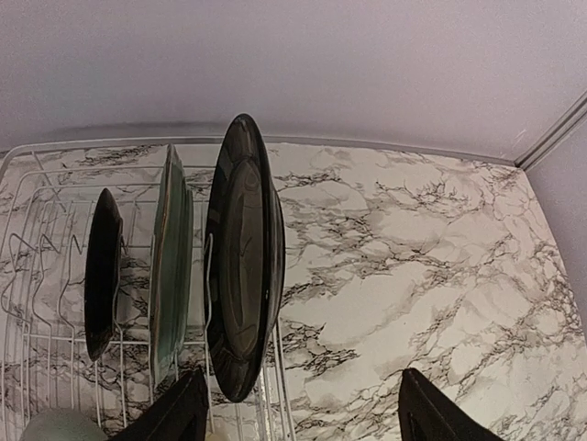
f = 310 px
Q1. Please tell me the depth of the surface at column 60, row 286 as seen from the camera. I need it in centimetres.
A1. ~29.5cm

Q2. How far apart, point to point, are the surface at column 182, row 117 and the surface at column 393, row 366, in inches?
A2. ~17.8in

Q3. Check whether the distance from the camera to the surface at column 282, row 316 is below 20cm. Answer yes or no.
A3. No

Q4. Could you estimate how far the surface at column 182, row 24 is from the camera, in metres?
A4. ~0.290m

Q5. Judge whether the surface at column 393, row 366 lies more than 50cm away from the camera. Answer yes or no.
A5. No

